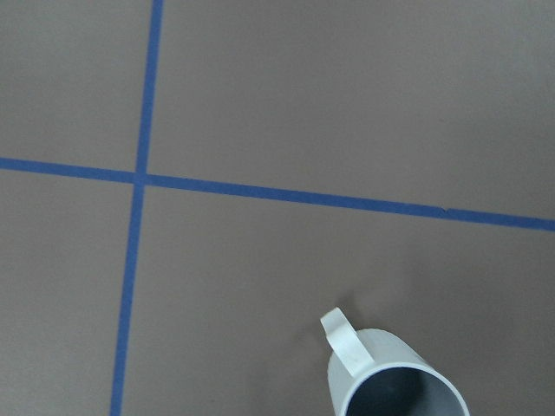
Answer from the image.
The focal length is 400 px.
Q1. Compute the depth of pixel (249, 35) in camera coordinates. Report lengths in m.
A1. 0.373 m

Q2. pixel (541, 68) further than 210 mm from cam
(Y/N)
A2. Y

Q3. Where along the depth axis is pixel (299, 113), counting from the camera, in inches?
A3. 14.4 in

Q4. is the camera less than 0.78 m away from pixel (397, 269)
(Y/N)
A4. Y

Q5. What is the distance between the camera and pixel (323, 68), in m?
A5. 0.369 m

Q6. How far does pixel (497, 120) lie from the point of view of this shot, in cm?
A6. 35.8 cm

